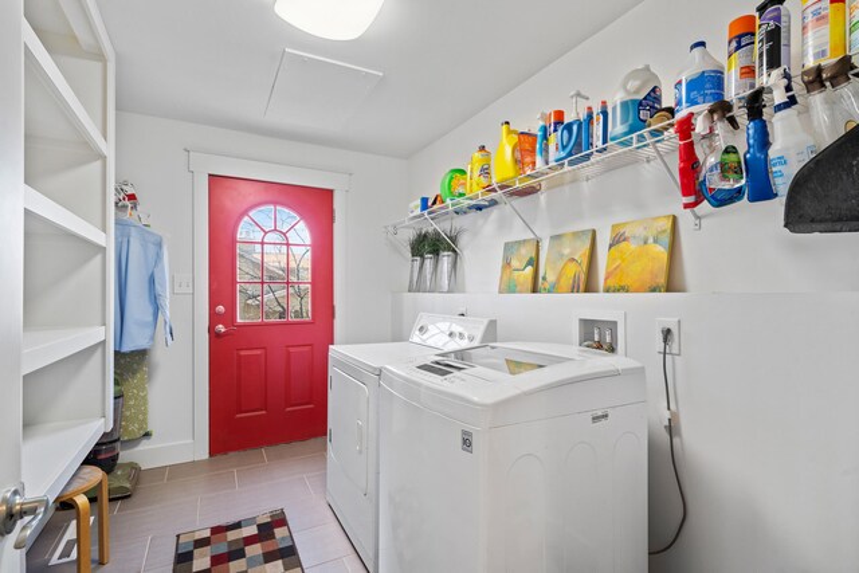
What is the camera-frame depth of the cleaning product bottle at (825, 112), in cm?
96.3
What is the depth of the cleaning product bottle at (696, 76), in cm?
121.2
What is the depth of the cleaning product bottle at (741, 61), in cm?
113.8
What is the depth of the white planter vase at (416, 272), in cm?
316.8
